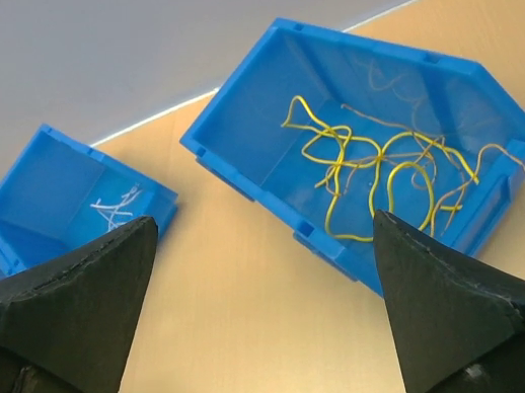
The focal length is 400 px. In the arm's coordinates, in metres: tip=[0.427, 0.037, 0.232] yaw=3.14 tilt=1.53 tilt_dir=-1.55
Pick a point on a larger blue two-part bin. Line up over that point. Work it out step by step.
Larger blue two-part bin: at (439, 94)
Going straight down, the gripper lands at: (417, 343)
Gap right in the picture ~ 0.071 m
Gap up in the picture ~ 0.140 m
Picture right, in the arm's axes = (cos(yaw), sin(yaw)) = (cos(3.14), sin(3.14)) = (-1.000, 0.002)
Picture up, in the arm's axes = (-sin(yaw), cos(yaw)) = (-0.002, -1.000)
Move = gap right * picture right + gap up * picture up = 0.071 * (-1.000, 0.002) + 0.140 * (-0.002, -1.000) = (-0.071, -0.140) m
Target = tip + move = (0.427, 0.037) + (-0.071, -0.140) = (0.356, -0.103) m
Length of the move = sqrt((-0.071)**2 + (-0.140)**2) = 0.157 m
Lined up to begin with (within 0.02 m)? 0.157 >= 0.02, so no
